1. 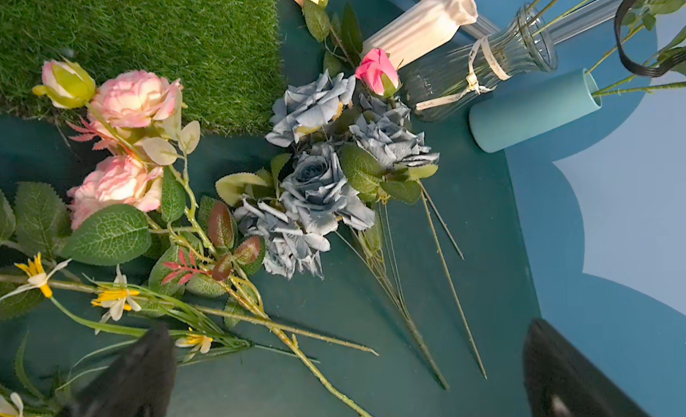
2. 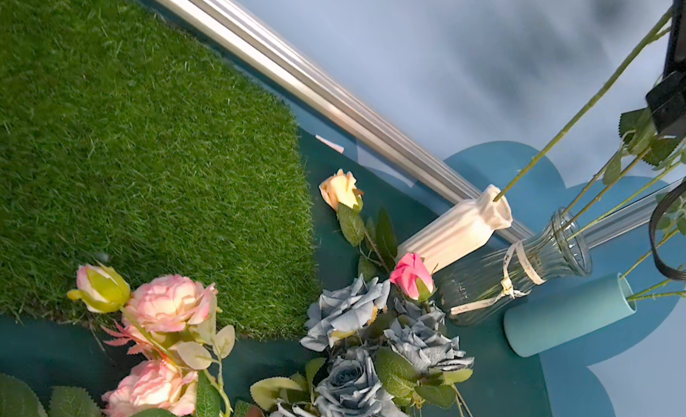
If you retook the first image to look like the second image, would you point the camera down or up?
Up
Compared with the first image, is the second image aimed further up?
Yes
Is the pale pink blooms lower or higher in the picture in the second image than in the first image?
Lower
